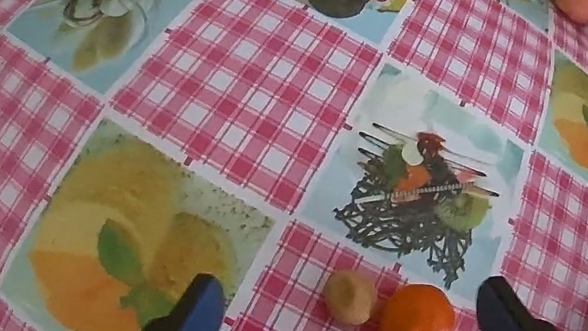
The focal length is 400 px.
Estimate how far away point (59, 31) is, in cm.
19.7
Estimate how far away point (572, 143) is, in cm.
27.2
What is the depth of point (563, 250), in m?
0.237
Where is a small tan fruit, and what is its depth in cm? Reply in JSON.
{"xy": [347, 292], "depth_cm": 17.5}
